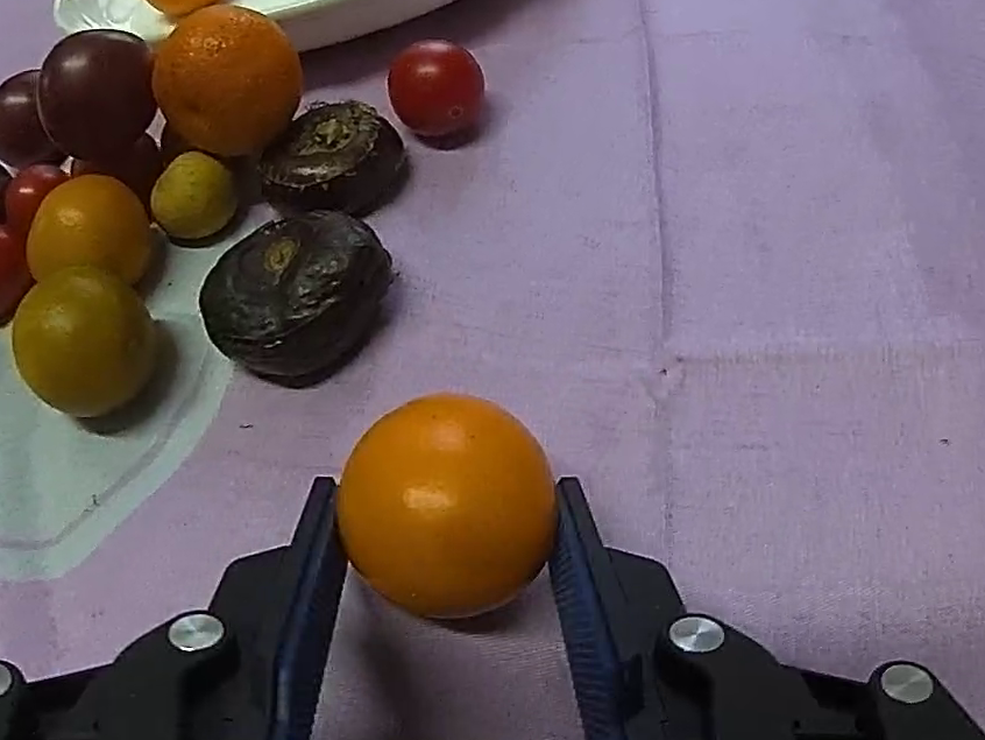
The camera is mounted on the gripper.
With the yellow fruit at [85, 340] as the destination, does the orange at [447, 488] travel closer to the camera or farther from the camera?
Answer: farther
To put the yellow fruit at [85, 340] where the orange at [447, 488] is, should it go right or left in the photo?
Answer: right
From the yellow fruit at [85, 340], which vertical direction in the image leads to the orange at [447, 488]? Say up or down.
Answer: down
Is the orange at [447, 488] less than 20 mm wide from edge to edge?
Answer: no
